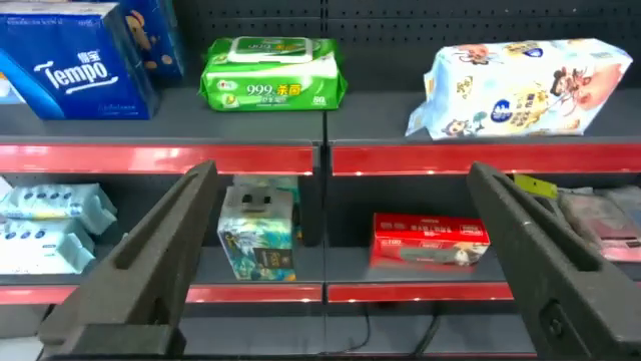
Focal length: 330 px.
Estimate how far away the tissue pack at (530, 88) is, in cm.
38.4
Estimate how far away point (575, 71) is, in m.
0.377
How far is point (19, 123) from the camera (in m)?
0.472
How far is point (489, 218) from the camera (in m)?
0.112
